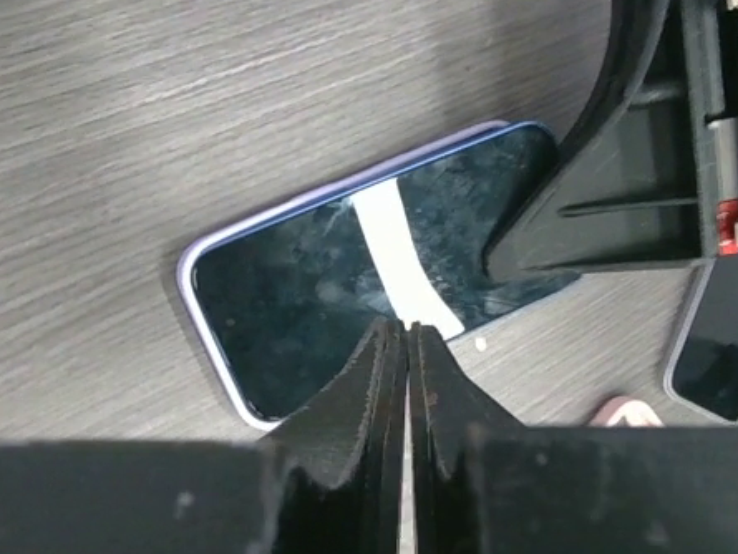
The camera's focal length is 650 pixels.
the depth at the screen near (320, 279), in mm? About 244 millimeters from the camera.
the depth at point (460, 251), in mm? About 265 millimeters from the camera.
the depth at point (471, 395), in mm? About 96 millimeters from the camera.
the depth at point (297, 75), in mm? About 244 millimeters from the camera.
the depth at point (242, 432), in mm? About 250 millimeters from the camera.
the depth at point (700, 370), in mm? About 338 millimeters from the camera.
